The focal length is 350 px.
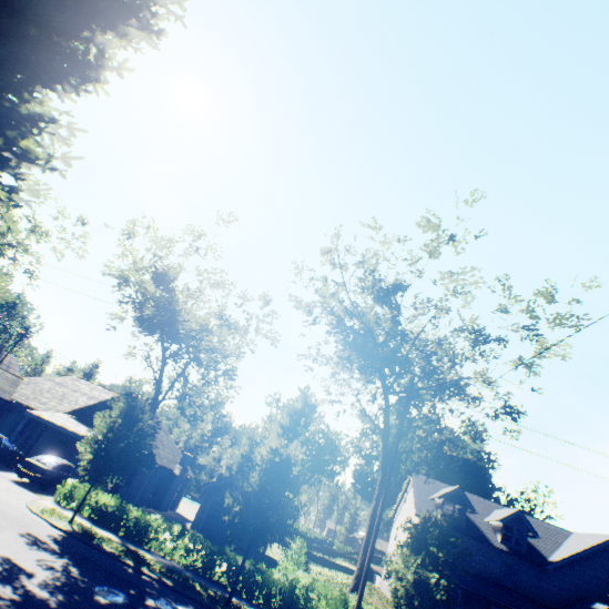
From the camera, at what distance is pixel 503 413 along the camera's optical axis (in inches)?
695

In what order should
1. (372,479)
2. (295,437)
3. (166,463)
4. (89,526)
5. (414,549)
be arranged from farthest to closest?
(372,479) → (295,437) → (166,463) → (89,526) → (414,549)

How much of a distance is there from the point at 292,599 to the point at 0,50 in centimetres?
2085

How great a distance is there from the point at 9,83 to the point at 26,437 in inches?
1340

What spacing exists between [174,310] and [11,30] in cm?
1554

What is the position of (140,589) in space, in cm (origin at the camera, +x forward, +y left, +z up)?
(1172, 579, -1007)

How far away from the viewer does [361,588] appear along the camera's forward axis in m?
13.5

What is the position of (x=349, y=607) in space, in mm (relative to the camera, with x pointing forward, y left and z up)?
(15874, -2108, -14208)

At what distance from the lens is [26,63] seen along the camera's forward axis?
596 centimetres

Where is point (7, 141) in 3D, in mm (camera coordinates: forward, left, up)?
(6437, 5417, 2937)

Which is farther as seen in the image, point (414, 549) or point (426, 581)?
point (414, 549)

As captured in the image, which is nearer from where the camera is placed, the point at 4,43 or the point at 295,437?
the point at 4,43

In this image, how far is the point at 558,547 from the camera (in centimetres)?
3093

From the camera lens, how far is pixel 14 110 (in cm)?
585

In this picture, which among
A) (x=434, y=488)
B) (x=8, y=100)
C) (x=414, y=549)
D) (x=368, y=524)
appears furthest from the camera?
(x=434, y=488)

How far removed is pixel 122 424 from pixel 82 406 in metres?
19.9

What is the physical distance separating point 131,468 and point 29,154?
15.0 metres

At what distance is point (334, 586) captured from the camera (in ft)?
90.9

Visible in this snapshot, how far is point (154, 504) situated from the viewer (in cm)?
2963

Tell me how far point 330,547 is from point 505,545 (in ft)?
164

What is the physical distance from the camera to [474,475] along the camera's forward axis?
64.7 m

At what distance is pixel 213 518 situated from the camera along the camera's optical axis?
25850 millimetres

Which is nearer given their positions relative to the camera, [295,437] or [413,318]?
[413,318]
